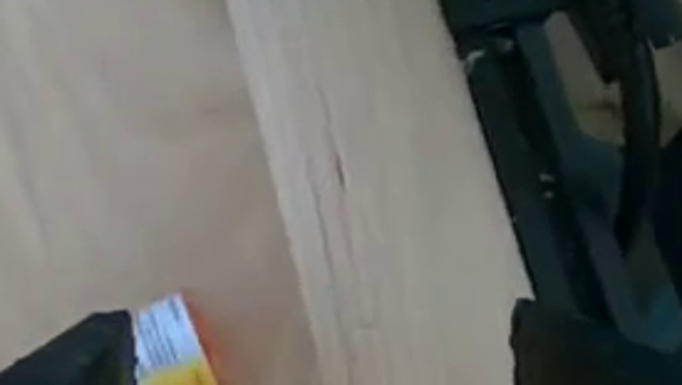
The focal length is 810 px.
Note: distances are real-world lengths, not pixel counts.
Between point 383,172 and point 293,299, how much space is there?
0.030 m

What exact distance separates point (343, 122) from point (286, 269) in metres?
0.031

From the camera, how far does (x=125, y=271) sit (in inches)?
5.71

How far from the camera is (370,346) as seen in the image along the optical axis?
0.149m

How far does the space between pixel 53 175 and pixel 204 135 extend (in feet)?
0.097

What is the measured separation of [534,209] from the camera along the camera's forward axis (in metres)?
0.160

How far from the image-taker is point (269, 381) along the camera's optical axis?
0.145 meters

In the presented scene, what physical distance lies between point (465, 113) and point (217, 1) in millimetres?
54

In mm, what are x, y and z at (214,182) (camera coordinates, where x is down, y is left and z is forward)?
(-2, 24, 151)

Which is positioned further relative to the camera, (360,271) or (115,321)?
(360,271)

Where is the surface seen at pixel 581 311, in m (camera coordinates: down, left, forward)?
(0.022, -0.044, 0.157)

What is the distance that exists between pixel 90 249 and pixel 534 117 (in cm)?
9.0

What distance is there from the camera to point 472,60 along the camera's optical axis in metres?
0.165

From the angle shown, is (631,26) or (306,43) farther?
(306,43)

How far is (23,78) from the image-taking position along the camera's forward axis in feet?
0.493

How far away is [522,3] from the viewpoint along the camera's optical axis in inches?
6.43

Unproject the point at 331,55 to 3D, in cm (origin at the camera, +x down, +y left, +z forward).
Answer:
(-2.7, 0.3, 16.1)

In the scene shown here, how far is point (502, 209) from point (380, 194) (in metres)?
0.024

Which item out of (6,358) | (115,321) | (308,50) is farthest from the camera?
(308,50)

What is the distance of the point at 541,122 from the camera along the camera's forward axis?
16.4cm

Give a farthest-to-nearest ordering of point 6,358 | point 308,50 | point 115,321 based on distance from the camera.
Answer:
point 308,50 → point 6,358 → point 115,321

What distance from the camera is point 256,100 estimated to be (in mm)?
156

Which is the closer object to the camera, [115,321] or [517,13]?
[115,321]
